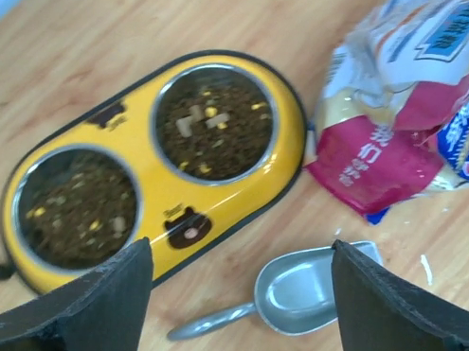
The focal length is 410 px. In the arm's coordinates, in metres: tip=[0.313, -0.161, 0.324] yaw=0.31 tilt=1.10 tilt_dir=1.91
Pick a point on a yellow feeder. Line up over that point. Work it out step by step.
Yellow feeder: at (192, 210)
Going straight down, the gripper lands at: (254, 273)
Offset right in the picture ≈ -0.063 m
Offset up in the picture ≈ 0.062 m
Picture right, in the arm's axes = (cos(yaw), sin(yaw)) = (cos(0.31), sin(0.31)) = (0.952, 0.305)
Picture up, in the arm's axes = (-sin(yaw), cos(yaw)) = (-0.305, 0.952)
Move = offset right * picture right + offset up * picture up = -0.063 * (0.952, 0.305) + 0.062 * (-0.305, 0.952) = (-0.079, 0.040) m
New position = tip + move = (0.313, -0.161) + (-0.079, 0.040) = (0.234, -0.121) m
Length of the move = sqrt((-0.079)^2 + 0.040^2) = 0.089 m
Lined up before the move (within 0.02 m)? 0.089 >= 0.02, so no
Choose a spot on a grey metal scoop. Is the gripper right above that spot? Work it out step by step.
Grey metal scoop: at (293, 305)
Going straight down, the gripper lands at: (254, 273)
Offset right in the picture ≈ 0.042 m
Offset up in the picture ≈ -0.033 m
Picture right, in the arm's axes = (cos(yaw), sin(yaw)) = (cos(0.31), sin(0.31)) = (0.952, 0.305)
Picture up, in the arm's axes = (-sin(yaw), cos(yaw)) = (-0.305, 0.952)
Move = offset right * picture right + offset up * picture up = 0.042 * (0.952, 0.305) + (-0.033) * (-0.305, 0.952) = (0.050, -0.019) m
New position = tip + move = (0.313, -0.161) + (0.050, -0.019) = (0.363, -0.180) m
Length of the move = sqrt(0.050^2 + (-0.019)^2) = 0.053 m
Lined up (within 0.02 m)? 0.053 >= 0.02, so no
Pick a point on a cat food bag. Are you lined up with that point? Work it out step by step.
Cat food bag: at (443, 63)
Going straight down, the gripper lands at: (254, 273)
Offset right in the picture ≈ 0.112 m
Offset up in the picture ≈ 0.112 m
Picture right, in the arm's axes = (cos(yaw), sin(yaw)) = (cos(0.31), sin(0.31)) = (0.952, 0.305)
Picture up, in the arm's axes = (-sin(yaw), cos(yaw)) = (-0.305, 0.952)
Move = offset right * picture right + offset up * picture up = 0.112 * (0.952, 0.305) + 0.112 * (-0.305, 0.952) = (0.072, 0.141) m
New position = tip + move = (0.313, -0.161) + (0.072, 0.141) = (0.385, -0.020) m
Length of the move = sqrt(0.072^2 + 0.141^2) = 0.158 m
Lined up (within 0.02 m)? 0.158 >= 0.02, so no
